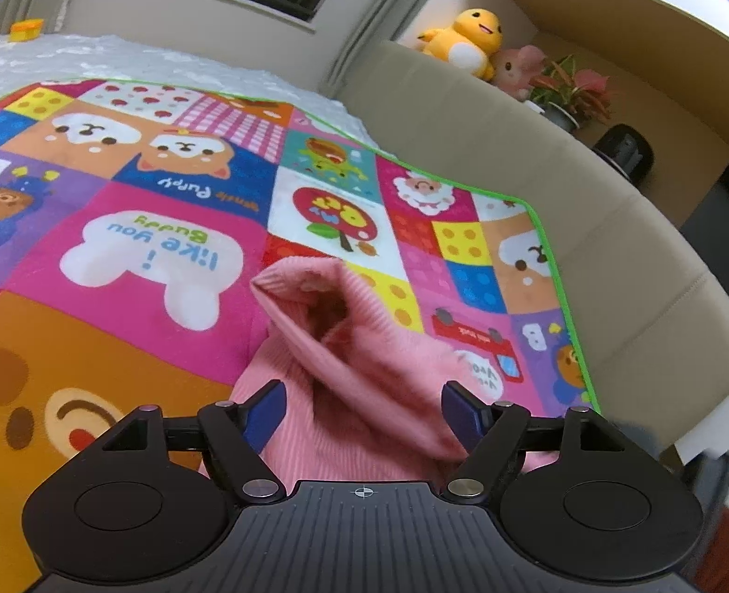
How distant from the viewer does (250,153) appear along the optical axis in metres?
0.464

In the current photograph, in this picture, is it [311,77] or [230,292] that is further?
[311,77]

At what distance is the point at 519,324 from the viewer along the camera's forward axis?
50.0 cm

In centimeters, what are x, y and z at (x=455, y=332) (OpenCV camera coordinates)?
(11.1, 4.4, 41.4)

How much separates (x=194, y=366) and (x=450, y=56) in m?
1.256

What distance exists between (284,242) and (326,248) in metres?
0.054

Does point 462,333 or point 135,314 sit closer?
point 135,314

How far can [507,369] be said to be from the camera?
0.425 m

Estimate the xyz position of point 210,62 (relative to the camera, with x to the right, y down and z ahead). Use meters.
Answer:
(-0.470, -0.723, 0.812)

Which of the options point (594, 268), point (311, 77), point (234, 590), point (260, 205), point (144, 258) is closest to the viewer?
point (234, 590)

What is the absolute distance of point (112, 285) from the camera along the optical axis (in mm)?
188

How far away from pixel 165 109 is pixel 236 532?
59.8cm

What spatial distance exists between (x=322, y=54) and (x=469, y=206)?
1.623 metres

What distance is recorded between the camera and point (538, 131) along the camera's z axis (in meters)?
0.578

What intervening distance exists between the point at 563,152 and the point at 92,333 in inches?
28.23

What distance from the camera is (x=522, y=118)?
608 millimetres

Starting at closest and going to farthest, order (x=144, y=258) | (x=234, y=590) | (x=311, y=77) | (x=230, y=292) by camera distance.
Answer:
(x=234, y=590) < (x=144, y=258) < (x=230, y=292) < (x=311, y=77)

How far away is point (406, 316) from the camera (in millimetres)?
383

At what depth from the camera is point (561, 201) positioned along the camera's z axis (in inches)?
20.99

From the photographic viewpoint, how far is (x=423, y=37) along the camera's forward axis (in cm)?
102.3

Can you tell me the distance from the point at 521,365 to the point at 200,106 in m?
0.662

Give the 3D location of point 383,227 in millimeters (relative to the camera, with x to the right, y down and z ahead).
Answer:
(28, -104, 514)

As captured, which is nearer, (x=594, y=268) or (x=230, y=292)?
(x=230, y=292)
